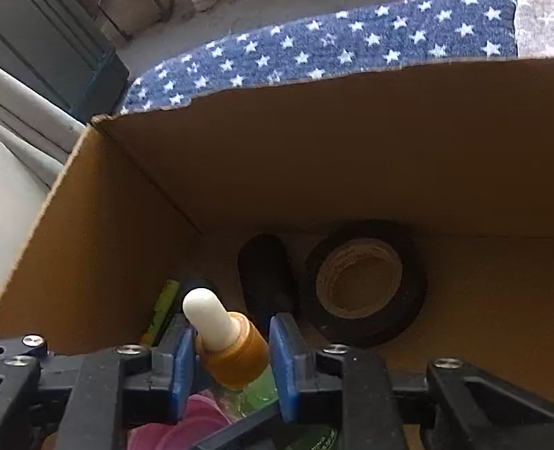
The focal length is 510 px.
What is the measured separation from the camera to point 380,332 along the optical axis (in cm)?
25.2

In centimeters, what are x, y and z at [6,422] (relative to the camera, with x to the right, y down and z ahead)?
(-4.0, 3.0, 6.6)

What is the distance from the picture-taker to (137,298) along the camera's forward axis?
31.6 centimetres

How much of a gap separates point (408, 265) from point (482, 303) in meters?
0.044

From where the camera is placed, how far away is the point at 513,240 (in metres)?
0.252

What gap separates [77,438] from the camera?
0.063 m

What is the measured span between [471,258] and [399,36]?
21.4 centimetres

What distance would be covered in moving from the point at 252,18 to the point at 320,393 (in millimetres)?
1594

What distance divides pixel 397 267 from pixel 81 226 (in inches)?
6.90

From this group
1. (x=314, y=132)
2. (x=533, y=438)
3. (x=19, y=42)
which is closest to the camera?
(x=533, y=438)

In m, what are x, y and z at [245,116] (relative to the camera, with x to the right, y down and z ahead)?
(-0.014, -0.050, 0.236)

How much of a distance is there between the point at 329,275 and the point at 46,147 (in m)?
1.165

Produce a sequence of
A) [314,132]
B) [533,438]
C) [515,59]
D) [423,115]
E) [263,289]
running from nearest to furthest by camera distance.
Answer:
[533,438], [515,59], [423,115], [314,132], [263,289]

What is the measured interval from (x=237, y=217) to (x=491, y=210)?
153mm

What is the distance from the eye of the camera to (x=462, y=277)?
10.16 inches

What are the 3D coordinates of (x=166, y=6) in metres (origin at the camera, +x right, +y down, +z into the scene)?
(-0.418, -0.850, 1.855)

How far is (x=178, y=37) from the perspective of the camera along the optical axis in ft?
5.531

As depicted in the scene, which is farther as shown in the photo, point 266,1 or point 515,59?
point 266,1

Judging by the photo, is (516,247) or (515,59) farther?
(516,247)

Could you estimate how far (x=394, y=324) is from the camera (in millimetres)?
251

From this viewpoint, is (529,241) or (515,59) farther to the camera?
(529,241)

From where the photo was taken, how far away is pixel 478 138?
20.0cm

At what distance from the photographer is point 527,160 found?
0.654 ft
